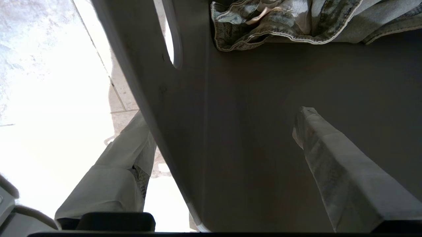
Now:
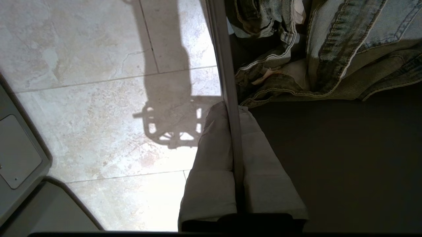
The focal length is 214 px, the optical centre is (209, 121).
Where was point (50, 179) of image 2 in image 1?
[19, 208]
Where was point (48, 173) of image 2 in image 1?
[14, 203]
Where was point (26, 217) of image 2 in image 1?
out of view
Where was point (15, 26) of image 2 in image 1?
out of view
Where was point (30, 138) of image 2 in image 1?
out of view
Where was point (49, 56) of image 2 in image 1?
out of view
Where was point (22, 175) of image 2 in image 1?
out of view
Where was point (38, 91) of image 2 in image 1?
out of view
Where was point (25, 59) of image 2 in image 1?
out of view
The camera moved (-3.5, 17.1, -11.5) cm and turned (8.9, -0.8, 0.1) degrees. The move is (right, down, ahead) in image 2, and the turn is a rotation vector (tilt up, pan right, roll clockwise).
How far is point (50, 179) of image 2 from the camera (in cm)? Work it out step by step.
Same point in image 1: (19, 208)
Lens distortion: small
Without the rotation = (19, 208) rotated by (-8.9, 0.8, -0.1) degrees = (10, 249)
Disparity in y = 249 − 179 = 70 px
Pixels from centre = 249 − 121 = 128 px
Depth = (focal length × move down − pixels from centre × move ahead) ÷ disparity = (214 × 17.1 − 128 × (-11.5)) ÷ 70 = (3659.4 − (-1472)) ÷ 70 = 5131.4 ÷ 70 = 73.3 cm
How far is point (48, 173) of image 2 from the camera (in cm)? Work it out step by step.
Same point in image 1: (14, 203)
Lens distortion: small
Without the rotation = (14, 203) rotated by (-8.9, 0.8, -0.1) degrees = (5, 243)
Disparity in y = 243 − 173 = 70 px
Pixels from centre = 243 − 121 = 122 px
Depth = (focal length × move down − pixels from centre × move ahead) ÷ disparity = (214 × 17.1 − 122 × (-11.5)) ÷ 70 = (3659.4 − (-1403)) ÷ 70 = 5062.4 ÷ 70 = 72.3 cm
